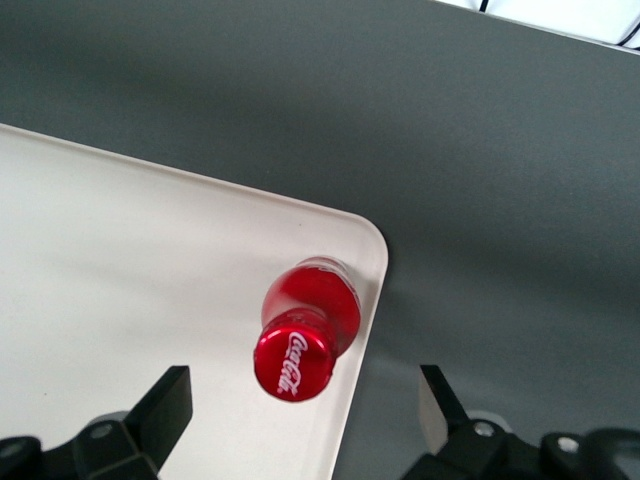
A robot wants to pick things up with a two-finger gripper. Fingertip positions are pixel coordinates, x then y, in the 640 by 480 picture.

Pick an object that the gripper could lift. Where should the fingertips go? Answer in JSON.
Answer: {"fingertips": [[242, 322], [358, 356]]}

